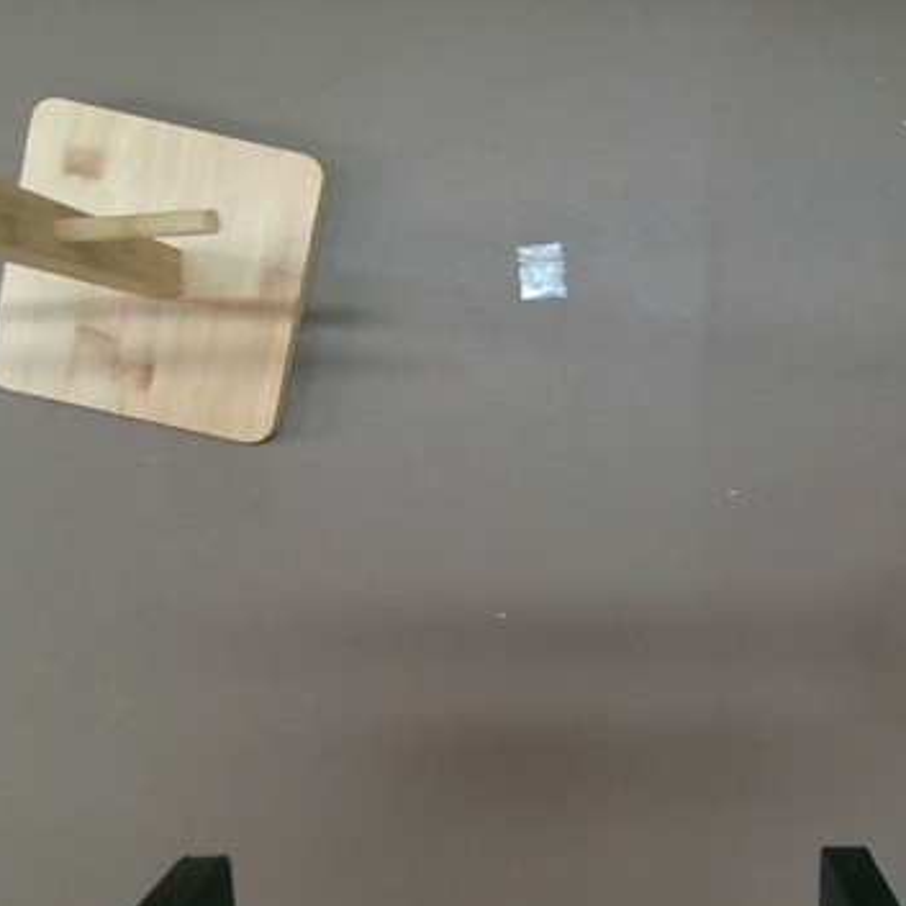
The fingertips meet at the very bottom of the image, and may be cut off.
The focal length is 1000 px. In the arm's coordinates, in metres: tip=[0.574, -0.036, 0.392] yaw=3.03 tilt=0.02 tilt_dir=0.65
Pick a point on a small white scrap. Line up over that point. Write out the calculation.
Small white scrap: at (540, 257)
Where the gripper would land: (586, 540)
Offset right in the image ~ -0.023 m
Offset up in the image ~ 0.156 m
Image right, in the arm's axes = (cos(yaw), sin(yaw)) = (cos(3.03), sin(3.03)) = (-0.994, 0.111)
Image up, in the arm's axes = (-sin(yaw), cos(yaw)) = (-0.111, -0.994)
Move = offset right * image right + offset up * image up = -0.023 * (-0.994, 0.111) + 0.156 * (-0.111, -0.994) = (0.006, -0.158) m
New position = tip + move = (0.574, -0.036) + (0.006, -0.158) = (0.580, -0.194) m
Distance to move = sqrt(0.006**2 + (-0.158)**2) = 0.158 m
Lined up before moving (within 0.02 m)? 0.158 >= 0.02, so no
